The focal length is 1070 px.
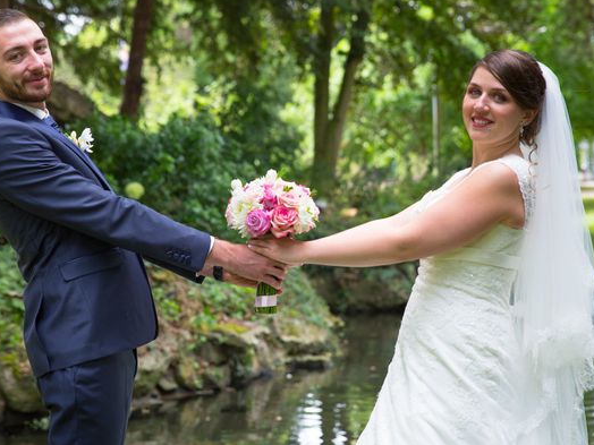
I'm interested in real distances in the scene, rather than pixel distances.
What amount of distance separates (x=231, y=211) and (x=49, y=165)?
0.68 metres

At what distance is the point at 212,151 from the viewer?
1279cm

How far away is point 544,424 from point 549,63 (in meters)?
25.7

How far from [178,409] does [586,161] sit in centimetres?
7425

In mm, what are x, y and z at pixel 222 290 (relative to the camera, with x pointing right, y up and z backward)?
(-766, -702, -11048)

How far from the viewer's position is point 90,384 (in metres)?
3.30

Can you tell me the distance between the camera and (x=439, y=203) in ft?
11.6

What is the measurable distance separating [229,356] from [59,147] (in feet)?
22.7

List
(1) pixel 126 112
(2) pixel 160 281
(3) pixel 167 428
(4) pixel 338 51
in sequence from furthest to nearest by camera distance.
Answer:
(4) pixel 338 51
(1) pixel 126 112
(2) pixel 160 281
(3) pixel 167 428

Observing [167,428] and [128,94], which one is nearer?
[167,428]

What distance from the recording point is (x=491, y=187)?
11.5ft

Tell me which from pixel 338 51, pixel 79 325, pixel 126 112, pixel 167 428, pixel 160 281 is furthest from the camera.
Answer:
pixel 338 51

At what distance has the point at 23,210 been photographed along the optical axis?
3.41 metres

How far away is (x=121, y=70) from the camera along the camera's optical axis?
18.5 metres

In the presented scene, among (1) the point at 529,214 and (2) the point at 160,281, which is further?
(2) the point at 160,281

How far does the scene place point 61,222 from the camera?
332cm

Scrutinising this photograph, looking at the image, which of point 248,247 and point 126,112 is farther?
point 126,112

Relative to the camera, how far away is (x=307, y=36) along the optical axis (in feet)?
55.0

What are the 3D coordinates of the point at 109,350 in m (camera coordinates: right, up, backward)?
(-0.59, -0.40, -3.33)

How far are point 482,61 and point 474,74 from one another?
0.05 m

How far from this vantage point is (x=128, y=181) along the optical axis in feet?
40.3

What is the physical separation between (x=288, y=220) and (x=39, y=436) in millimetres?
4954

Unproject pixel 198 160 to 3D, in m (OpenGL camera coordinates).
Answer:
(-1.17, 0.74, -12.74)
